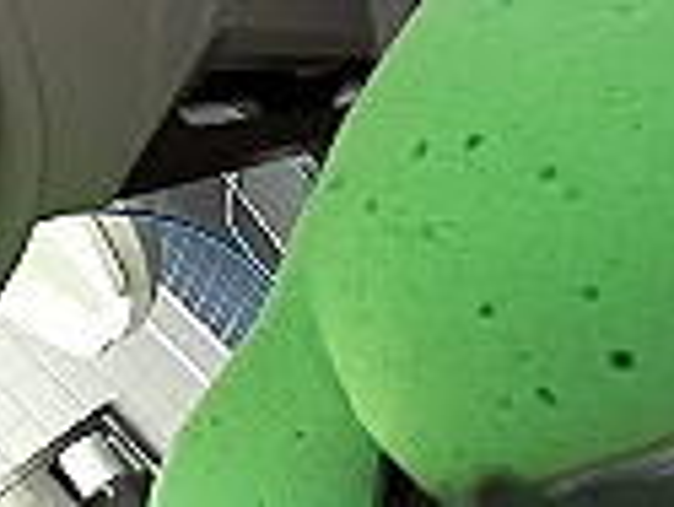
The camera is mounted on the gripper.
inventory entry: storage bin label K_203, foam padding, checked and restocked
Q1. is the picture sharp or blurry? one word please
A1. blurry

Q2. What distance separates the blue gridded floor at <212, 272> from the spot at <62, 72>? Use a full sentence.
A2. The Euclidean distance from the blue gridded floor at <212, 272> to the spot at <62, 72> measures 100.3cm.

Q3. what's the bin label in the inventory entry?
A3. the bin label is K_203.

Q4. The spot at <159, 29> is how far from the spot at <18, 137>? Use a full sentence.
A4. Taking depth into account, the spot at <18, 137> and the spot at <159, 29> are 6.8cm apart.

Q5. Looking at this photo, would you say the blue gridded floor at <212, 272> is nearer to the camera than the spot at <159, 29>?
A5. no

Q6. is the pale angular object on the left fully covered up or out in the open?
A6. it's out in the open, with most of it in plain view.

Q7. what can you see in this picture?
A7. there's a big green speckled object up close, a pale angular object, a blue gridded patch, a white tiled-looking surface and some dark shapes behind.

Q8. the spot at <18, 137> or the spot at <212, 337> nearer to camera
Use a full sentence.
A8. Of the two, the spot at <18, 137> and the spot at <212, 337>, the one nearest the camera is the spot at <18, 137>.

